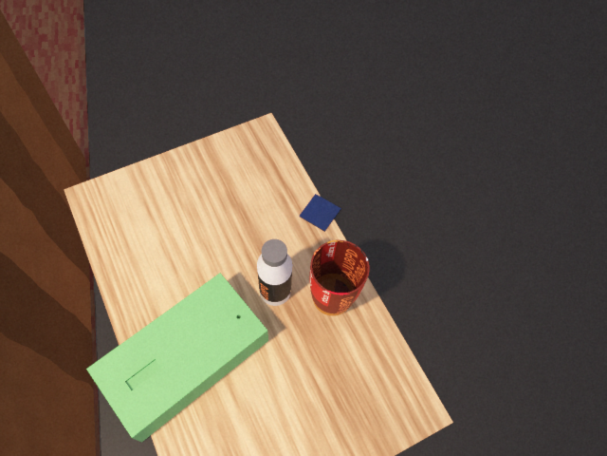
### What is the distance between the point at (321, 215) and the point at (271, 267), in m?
~0.186m

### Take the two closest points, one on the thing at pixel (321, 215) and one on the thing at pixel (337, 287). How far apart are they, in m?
~0.072m

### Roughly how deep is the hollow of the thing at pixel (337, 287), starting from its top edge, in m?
~0.104m

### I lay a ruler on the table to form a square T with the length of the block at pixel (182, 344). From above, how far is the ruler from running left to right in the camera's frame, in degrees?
~46°

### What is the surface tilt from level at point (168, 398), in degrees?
~0°

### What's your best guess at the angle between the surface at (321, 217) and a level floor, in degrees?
~0°

